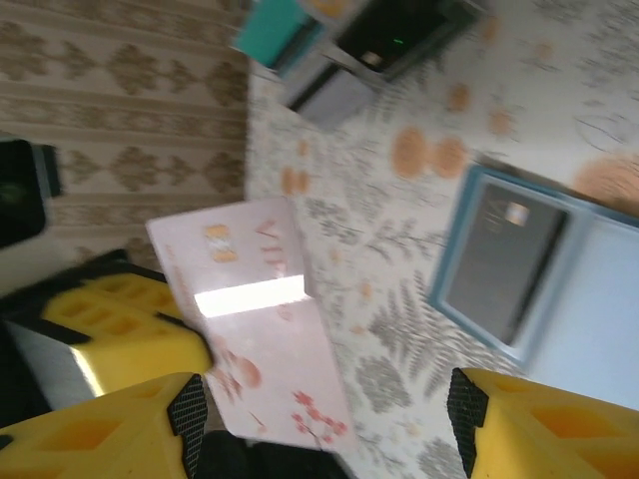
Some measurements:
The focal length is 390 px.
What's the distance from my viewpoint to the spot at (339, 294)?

40.1 cm.

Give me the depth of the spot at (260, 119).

55.5 cm.

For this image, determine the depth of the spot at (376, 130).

33.6 cm.

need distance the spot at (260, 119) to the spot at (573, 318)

47.0 cm.

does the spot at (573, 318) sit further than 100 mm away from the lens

Yes.

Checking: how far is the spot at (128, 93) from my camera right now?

55.9 cm.

